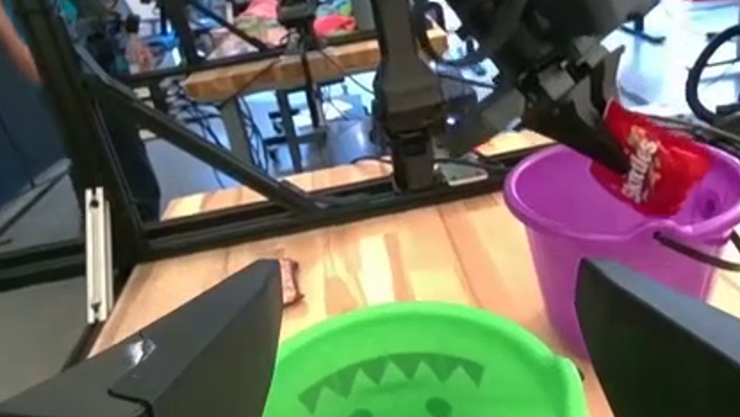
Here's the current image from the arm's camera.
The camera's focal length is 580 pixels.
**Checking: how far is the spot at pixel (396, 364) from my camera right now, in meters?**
0.327 m

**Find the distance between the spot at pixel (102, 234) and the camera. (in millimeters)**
656 mm

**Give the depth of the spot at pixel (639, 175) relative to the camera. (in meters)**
0.377 m

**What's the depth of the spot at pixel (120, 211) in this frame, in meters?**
0.686 m

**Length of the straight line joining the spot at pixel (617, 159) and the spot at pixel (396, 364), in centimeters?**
19.6 cm

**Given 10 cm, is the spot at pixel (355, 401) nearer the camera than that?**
no

